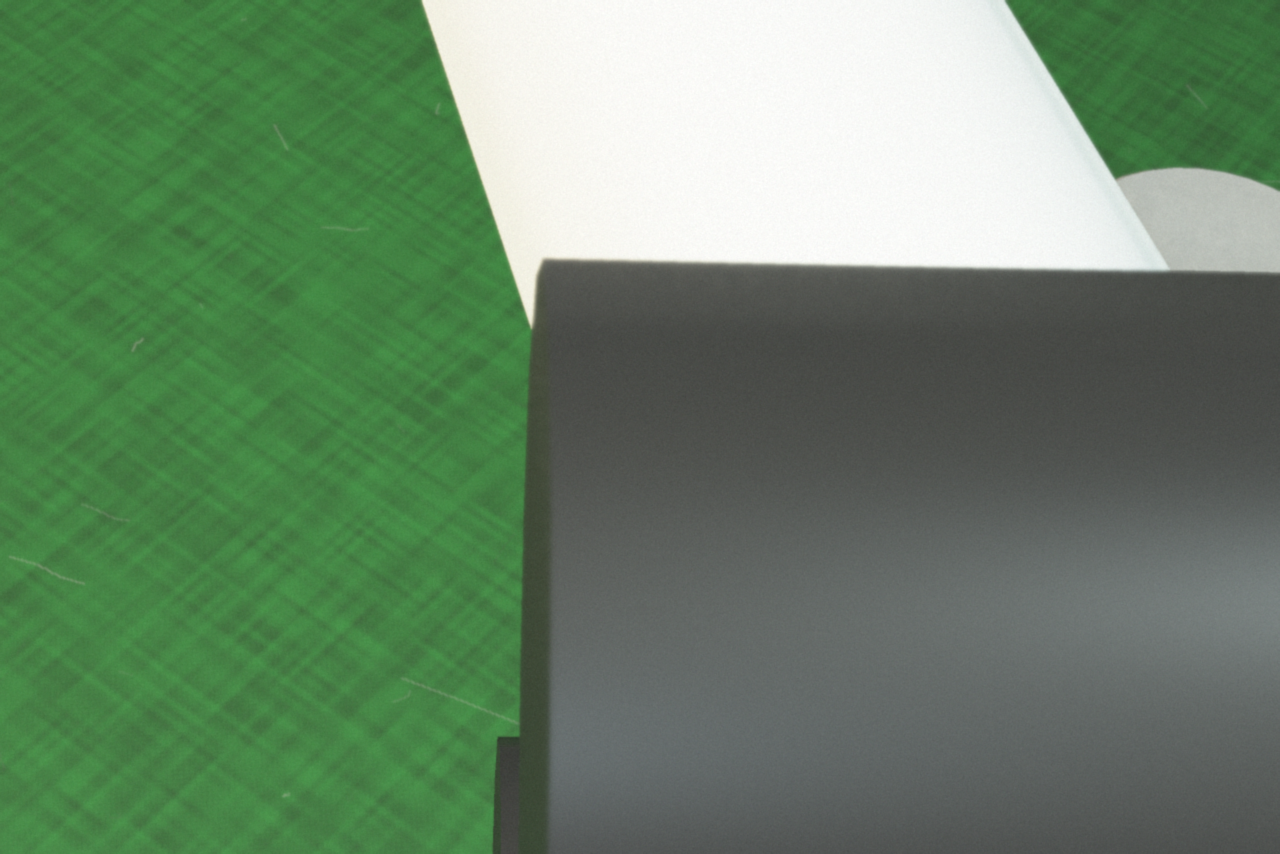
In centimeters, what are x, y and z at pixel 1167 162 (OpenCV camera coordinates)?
(15.3, -7.7, 74.7)

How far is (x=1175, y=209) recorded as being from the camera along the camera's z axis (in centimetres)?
53.7

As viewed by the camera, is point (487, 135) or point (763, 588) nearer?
point (763, 588)

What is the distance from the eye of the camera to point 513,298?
0.695 m

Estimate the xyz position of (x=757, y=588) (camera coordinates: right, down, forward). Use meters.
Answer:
(0.009, 0.012, 0.199)

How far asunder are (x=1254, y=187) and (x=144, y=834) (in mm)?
282

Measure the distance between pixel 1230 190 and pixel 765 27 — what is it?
298mm

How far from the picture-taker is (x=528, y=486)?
0.852 feet

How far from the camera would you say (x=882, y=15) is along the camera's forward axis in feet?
0.875

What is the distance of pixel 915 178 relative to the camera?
247 mm

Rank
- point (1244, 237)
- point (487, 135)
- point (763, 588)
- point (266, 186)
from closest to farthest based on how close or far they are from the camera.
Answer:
point (763, 588) < point (487, 135) < point (1244, 237) < point (266, 186)

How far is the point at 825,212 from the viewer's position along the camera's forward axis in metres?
0.245

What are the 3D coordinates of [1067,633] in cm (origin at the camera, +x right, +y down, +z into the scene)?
(3.3, 1.6, 20.0)

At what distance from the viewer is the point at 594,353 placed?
0.210 meters

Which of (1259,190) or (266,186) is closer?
(1259,190)

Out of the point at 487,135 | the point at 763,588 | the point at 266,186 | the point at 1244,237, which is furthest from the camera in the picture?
the point at 266,186

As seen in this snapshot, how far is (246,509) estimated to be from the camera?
642 mm

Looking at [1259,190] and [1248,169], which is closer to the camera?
[1259,190]

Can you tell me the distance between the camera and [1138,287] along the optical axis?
228 millimetres

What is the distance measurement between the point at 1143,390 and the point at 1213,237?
33.1 centimetres

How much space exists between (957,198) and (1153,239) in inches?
11.64

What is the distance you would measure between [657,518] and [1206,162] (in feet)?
1.898

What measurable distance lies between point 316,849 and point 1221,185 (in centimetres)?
24.6
